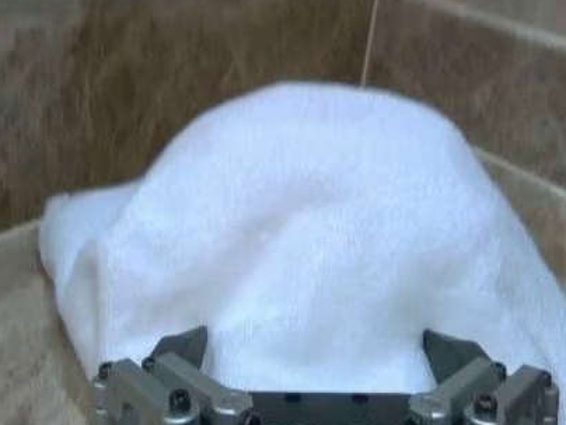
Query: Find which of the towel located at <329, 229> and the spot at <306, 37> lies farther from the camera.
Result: The spot at <306, 37>.
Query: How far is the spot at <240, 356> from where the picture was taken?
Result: 18.1 centimeters.
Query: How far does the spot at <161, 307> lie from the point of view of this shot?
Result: 20.1 centimeters.
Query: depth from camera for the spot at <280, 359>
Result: 18.0 centimeters.
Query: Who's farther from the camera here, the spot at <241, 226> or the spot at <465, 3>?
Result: The spot at <465, 3>.
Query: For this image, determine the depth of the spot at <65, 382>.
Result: 24.6 centimeters.
